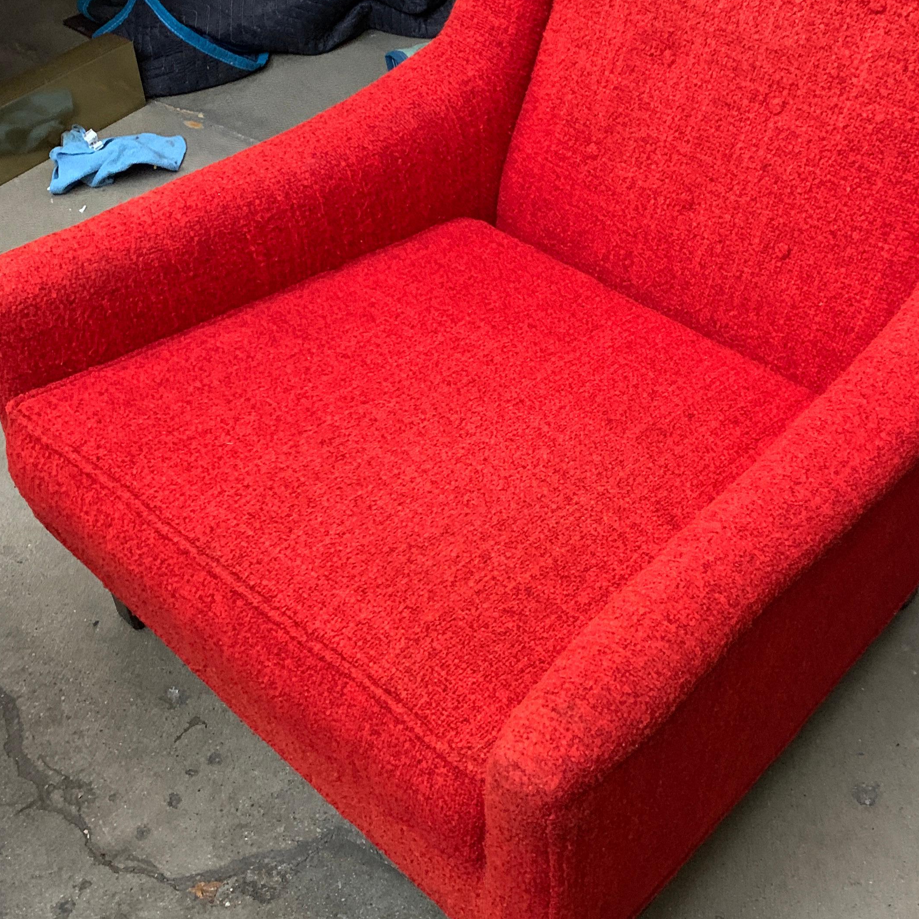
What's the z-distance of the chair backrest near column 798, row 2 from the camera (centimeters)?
About 137.7 cm from the camera.
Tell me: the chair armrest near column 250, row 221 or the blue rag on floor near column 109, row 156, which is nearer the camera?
The chair armrest, by the look of it.
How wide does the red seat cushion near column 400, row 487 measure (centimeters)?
60.3 cm or so.
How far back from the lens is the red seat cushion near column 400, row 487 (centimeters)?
The depth is 125.4 cm.
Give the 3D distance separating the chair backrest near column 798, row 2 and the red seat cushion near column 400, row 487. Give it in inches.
About 21.2 in.
